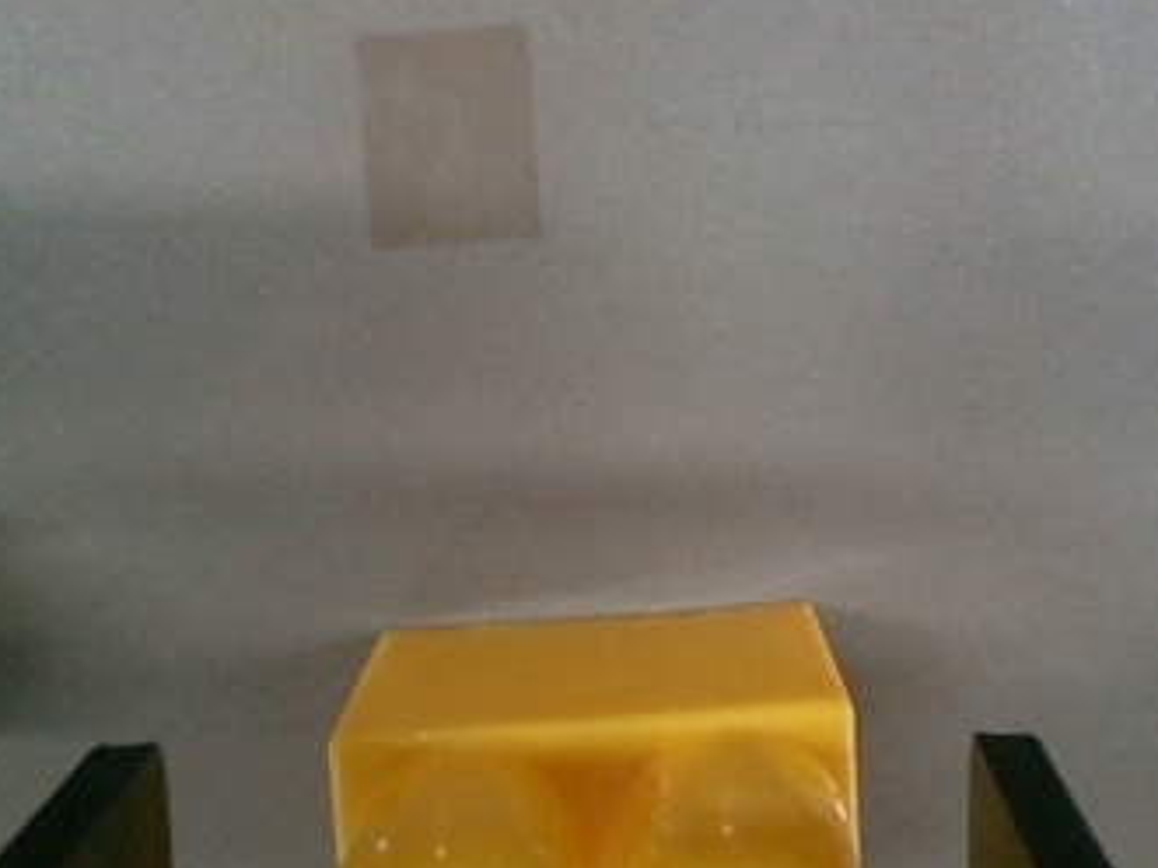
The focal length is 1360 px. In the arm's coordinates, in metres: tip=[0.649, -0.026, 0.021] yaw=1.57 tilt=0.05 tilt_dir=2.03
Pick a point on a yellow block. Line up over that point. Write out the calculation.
Yellow block: at (585, 789)
Where the gripper would land: (576, 766)
Offset right in the image ≈ 0.001 m
Offset up in the image ≈ 0.000 m
Image right, in the arm's axes = (cos(yaw), sin(yaw)) = (cos(1.57), sin(1.57)) = (0.001, 1.000)
Image up, in the arm's axes = (-sin(yaw), cos(yaw)) = (-1.000, 0.001)
Move = offset right * image right + offset up * image up = 0.001 * (0.001, 1.000) + 0.000 * (-1.000, 0.001) = (0.000, 0.001) m
Goal = tip + move = (0.649, -0.026) + (0.000, 0.001) = (0.649, -0.025) m
Length of the move = sqrt(0.000^2 + 0.001^2) = 0.001 m
Lined up before moving (within 0.02 m)? 0.001 < 0.02, so yes
